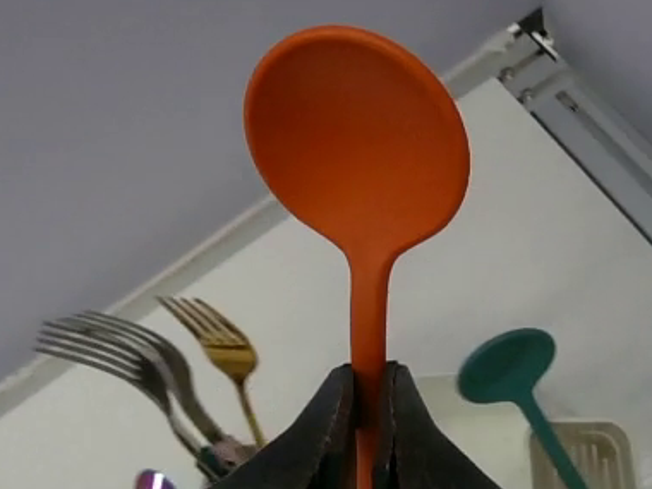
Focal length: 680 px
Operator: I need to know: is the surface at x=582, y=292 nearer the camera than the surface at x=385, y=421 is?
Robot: No
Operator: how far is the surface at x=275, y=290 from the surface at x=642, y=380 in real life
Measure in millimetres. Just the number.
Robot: 279
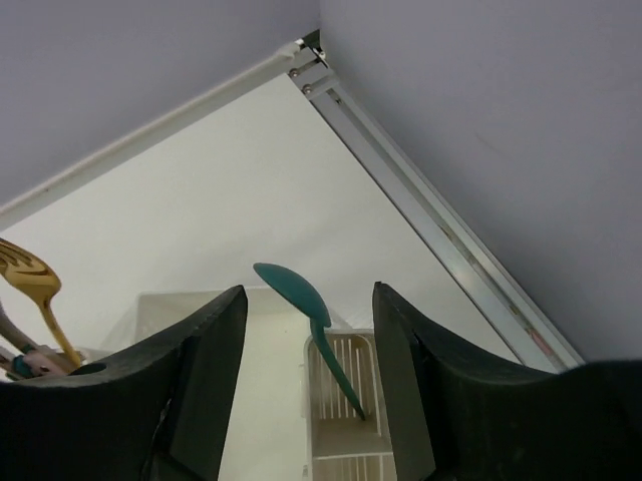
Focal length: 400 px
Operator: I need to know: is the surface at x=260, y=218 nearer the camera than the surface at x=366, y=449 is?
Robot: No
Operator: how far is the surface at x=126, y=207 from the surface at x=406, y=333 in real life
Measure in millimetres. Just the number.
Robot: 385
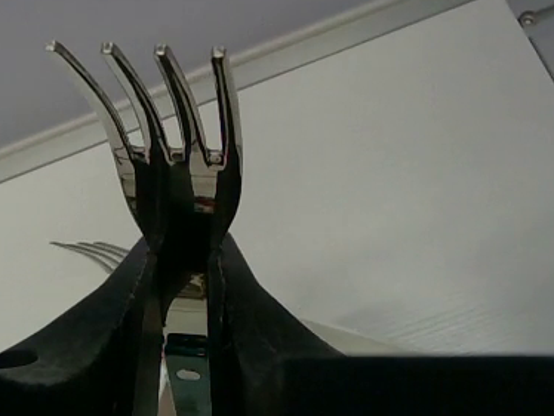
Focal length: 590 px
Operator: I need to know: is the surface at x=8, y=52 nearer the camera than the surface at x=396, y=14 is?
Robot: Yes
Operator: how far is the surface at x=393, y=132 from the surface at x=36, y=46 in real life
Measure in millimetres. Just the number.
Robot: 268
